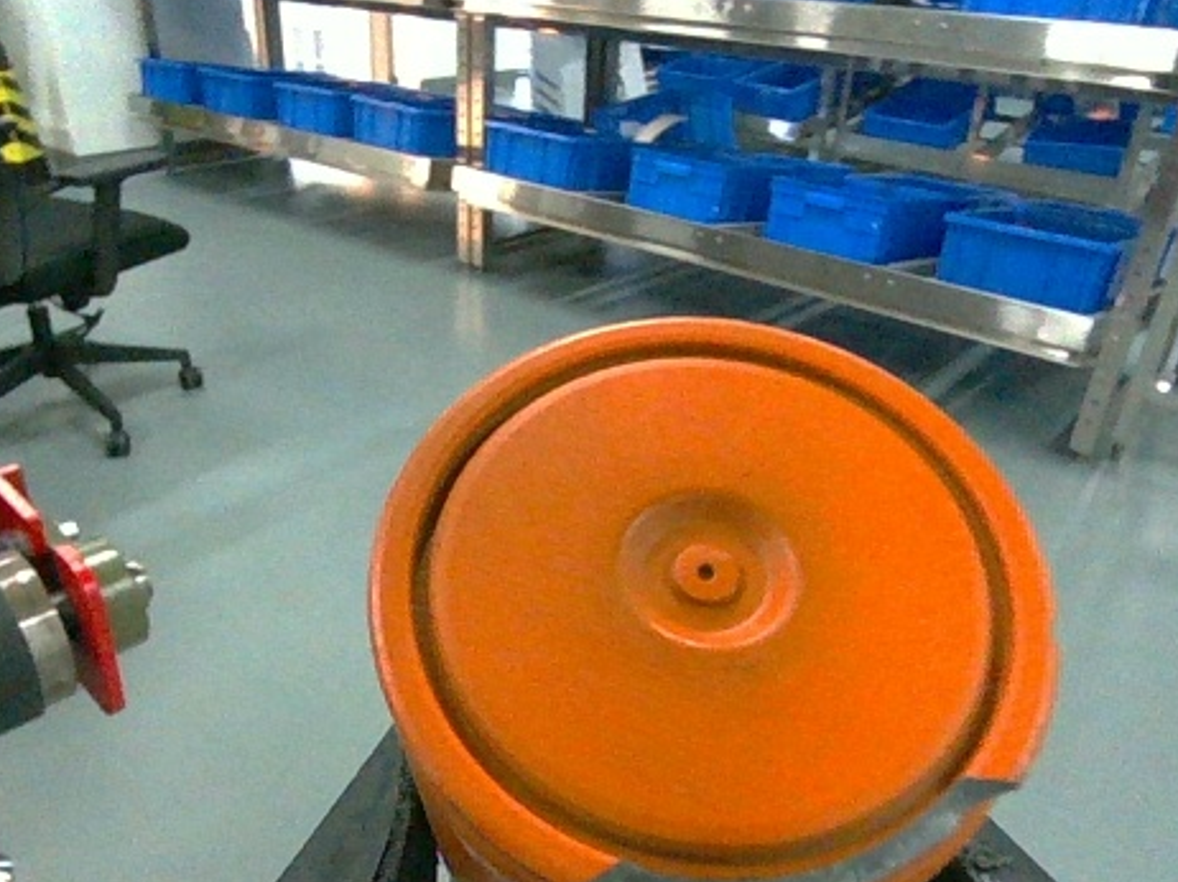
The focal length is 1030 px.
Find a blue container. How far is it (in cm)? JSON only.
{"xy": [1044, 253], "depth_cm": 217.6}
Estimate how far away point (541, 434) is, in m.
0.069
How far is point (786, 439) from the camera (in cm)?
6.8
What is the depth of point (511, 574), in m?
0.066
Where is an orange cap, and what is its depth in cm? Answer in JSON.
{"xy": [715, 597], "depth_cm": 6.5}
